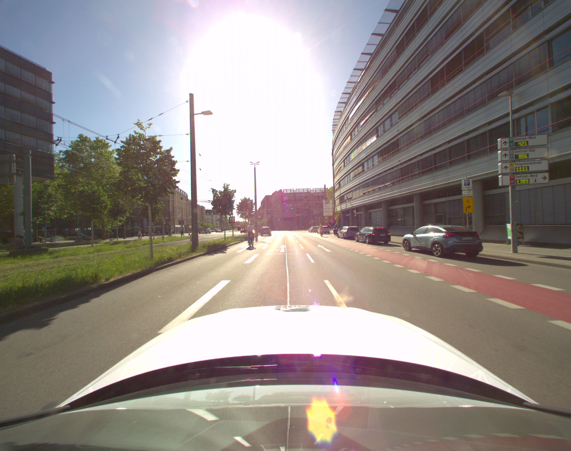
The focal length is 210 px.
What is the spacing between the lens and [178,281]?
607 cm

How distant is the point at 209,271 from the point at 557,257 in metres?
13.3

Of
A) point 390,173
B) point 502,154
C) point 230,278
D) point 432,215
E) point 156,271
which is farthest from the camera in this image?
point 390,173

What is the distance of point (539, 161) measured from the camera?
31.5ft

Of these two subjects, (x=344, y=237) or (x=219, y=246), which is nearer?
(x=219, y=246)

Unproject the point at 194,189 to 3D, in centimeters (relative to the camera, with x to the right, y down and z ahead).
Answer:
(-571, -210, 1288)

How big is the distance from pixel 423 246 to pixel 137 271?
1276cm

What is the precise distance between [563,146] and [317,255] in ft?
43.1

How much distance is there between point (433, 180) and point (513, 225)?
23.9 feet

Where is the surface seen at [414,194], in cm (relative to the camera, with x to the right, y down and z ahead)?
(1255, -294, 2138)

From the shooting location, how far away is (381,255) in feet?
35.5

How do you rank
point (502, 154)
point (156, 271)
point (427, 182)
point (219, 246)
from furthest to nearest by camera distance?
point (427, 182) > point (219, 246) > point (502, 154) > point (156, 271)

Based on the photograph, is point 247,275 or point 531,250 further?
point 531,250

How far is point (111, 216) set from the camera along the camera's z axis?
1502 inches

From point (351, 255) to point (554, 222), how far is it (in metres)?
11.6

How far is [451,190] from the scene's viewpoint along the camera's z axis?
719 inches

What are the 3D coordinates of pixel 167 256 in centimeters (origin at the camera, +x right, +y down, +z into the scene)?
(-586, 154, 1023)

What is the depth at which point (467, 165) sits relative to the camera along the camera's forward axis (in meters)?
15.3

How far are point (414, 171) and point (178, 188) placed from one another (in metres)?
20.9

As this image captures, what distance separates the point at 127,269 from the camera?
7.17 metres

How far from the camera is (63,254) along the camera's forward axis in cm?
1467

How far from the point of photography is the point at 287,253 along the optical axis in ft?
40.5

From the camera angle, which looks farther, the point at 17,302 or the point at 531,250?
the point at 531,250
